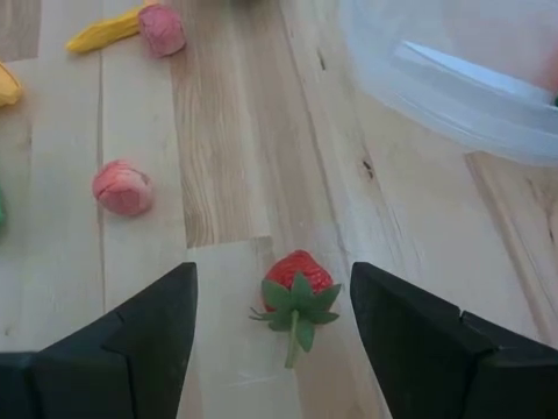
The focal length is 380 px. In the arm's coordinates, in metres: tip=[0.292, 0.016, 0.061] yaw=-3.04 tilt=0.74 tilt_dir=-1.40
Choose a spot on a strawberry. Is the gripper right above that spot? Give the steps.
Strawberry: at (299, 283)
Going straight down, the gripper lands at: (273, 302)
Gap right in the image ≈ 0.011 m
Gap up in the image ≈ 0.008 m
Image right, in the arm's axes = (cos(yaw), sin(yaw)) = (cos(-3.04), sin(-3.04)) = (-0.995, -0.101)
Image up, in the arm's axes = (-sin(yaw), cos(yaw)) = (0.101, -0.995)
Move = gap right × image right + gap up × image up = 0.011 × (-0.995, -0.101) + 0.008 × (0.101, -0.995) = (-0.010, -0.009) m
New position = tip + move = (0.292, 0.016) + (-0.010, -0.009) = (0.282, 0.007) m
Length of the move = √((-0.010)² + (-0.009)²) = 0.013 m
Lined up (within 0.02 m)? 0.013 < 0.02, so yes
